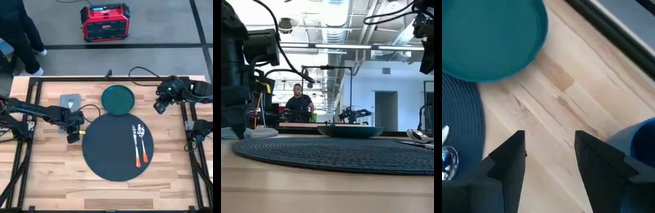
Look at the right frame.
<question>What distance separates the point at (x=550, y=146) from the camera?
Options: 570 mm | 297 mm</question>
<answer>297 mm</answer>
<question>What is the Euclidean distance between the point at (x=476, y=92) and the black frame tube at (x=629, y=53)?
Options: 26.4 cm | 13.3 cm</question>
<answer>26.4 cm</answer>
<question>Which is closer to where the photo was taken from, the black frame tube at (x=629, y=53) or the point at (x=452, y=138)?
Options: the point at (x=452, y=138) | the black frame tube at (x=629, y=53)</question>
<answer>the point at (x=452, y=138)</answer>
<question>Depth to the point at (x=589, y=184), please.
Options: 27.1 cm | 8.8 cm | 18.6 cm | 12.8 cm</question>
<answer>8.8 cm</answer>
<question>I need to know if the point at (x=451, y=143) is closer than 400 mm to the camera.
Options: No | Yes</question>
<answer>Yes</answer>
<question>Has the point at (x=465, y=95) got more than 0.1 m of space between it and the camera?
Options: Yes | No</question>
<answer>Yes</answer>
